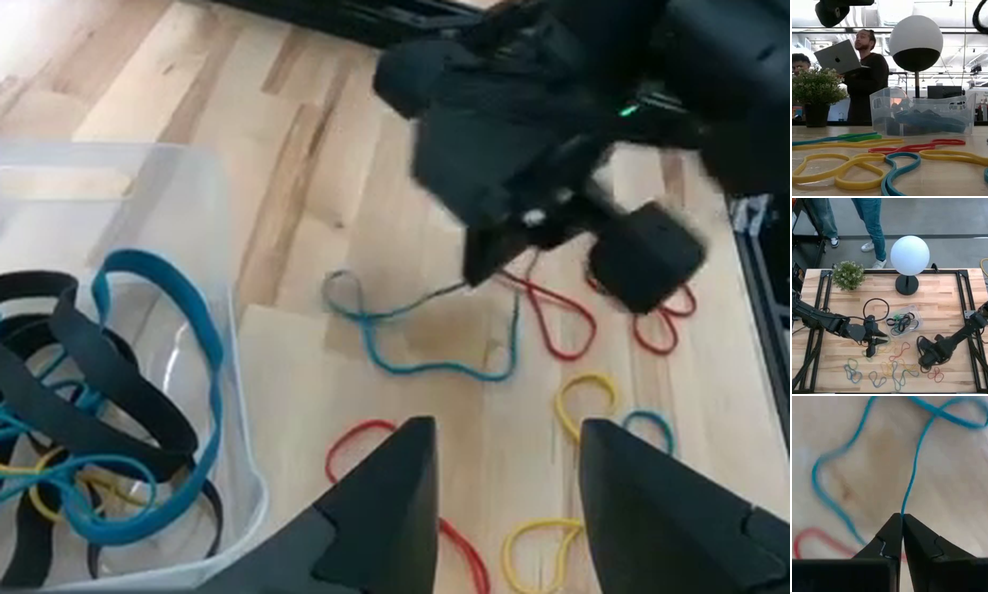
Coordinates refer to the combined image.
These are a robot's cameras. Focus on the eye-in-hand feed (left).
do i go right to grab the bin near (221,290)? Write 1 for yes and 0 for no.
0
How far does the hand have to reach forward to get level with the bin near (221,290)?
about 10.1 in
